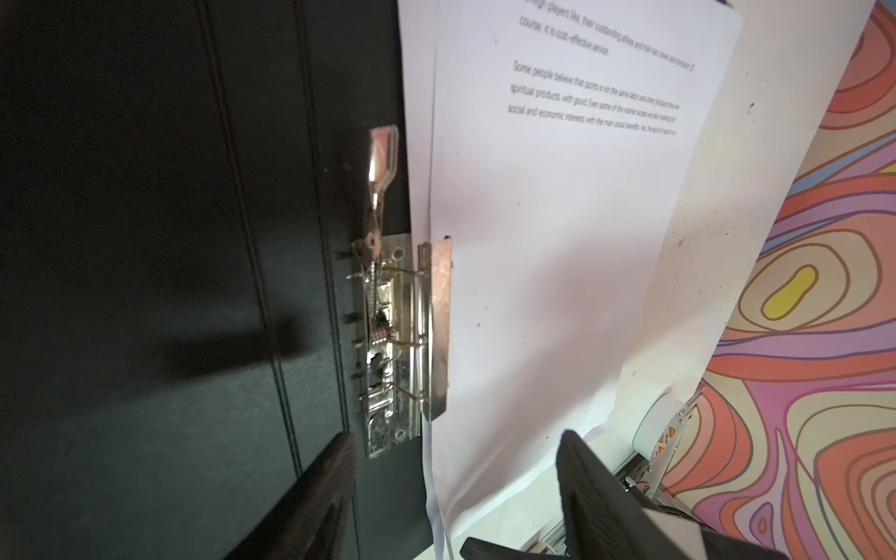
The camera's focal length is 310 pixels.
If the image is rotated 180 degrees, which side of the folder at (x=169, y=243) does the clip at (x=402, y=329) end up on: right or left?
left
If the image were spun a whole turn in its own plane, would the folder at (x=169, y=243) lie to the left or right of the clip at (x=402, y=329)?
left
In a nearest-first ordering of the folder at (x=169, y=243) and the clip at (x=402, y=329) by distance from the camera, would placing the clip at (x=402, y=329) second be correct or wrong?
correct
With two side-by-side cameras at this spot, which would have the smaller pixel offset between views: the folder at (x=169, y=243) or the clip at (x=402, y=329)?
the clip
